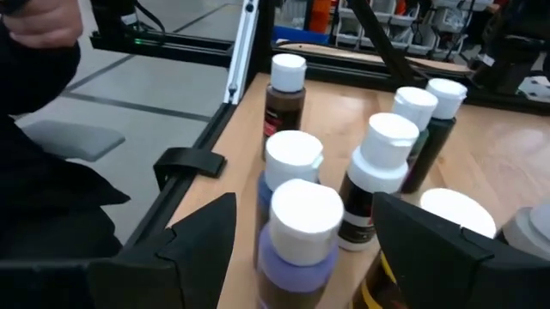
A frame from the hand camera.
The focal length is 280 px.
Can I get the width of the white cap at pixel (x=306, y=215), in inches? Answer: 0.9 inches
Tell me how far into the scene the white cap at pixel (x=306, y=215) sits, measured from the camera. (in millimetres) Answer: 98 millimetres
